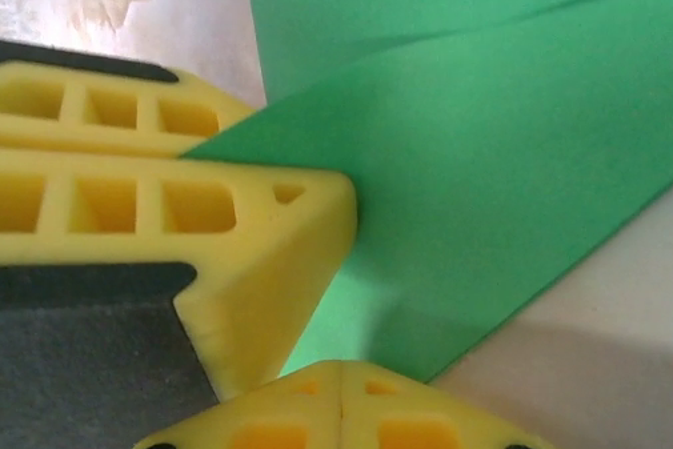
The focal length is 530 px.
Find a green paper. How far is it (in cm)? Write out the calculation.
Pixel: (499, 149)
Edge pixels: (464, 33), (572, 265)
Size in pixels = √((572 - 464)² + (265 - 33)²) = 256 px
Physical size ≈ 3.2 cm
Distance = focal length × physical size / size in pixels = 530 × 3.2 / 256 = 6.6 cm
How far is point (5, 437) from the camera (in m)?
0.066
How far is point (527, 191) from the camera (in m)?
0.066
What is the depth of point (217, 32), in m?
0.116
